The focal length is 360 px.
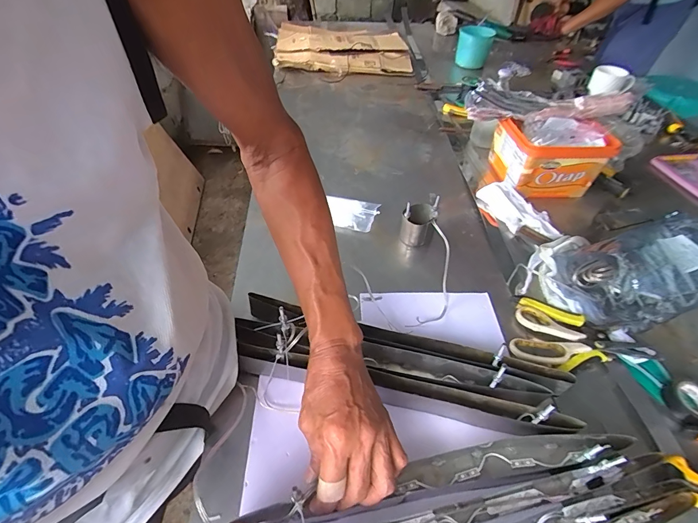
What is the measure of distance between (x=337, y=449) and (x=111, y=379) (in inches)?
6.86

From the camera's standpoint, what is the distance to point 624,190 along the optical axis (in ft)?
2.43

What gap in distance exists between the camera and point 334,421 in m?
0.30

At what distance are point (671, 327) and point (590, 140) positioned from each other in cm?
38.8

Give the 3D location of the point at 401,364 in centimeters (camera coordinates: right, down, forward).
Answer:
(7.0, 13.7, 47.5)

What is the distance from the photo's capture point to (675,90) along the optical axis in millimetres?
1390

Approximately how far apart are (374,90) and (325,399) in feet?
3.65

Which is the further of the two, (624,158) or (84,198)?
(624,158)

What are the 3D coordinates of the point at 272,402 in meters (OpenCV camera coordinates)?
(-0.092, 0.171, 0.436)

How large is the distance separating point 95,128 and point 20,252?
0.09 meters

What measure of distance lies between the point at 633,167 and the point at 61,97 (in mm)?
1029

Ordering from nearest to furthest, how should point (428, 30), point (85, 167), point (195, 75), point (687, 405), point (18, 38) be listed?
point (18, 38)
point (85, 167)
point (195, 75)
point (687, 405)
point (428, 30)

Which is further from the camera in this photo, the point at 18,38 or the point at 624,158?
the point at 624,158

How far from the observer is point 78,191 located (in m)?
0.21

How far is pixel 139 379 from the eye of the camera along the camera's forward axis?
26.1 centimetres

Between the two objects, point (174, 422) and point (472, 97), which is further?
point (472, 97)

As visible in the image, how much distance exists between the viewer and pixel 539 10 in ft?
7.21

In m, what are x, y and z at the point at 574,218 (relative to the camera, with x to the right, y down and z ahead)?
(0.457, -0.087, 0.726)

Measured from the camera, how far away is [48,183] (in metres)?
0.20

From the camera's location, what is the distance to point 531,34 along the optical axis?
6.074ft

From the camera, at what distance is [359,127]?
100.2 cm

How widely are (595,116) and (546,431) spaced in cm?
65.0

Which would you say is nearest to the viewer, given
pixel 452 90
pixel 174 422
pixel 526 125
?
pixel 174 422
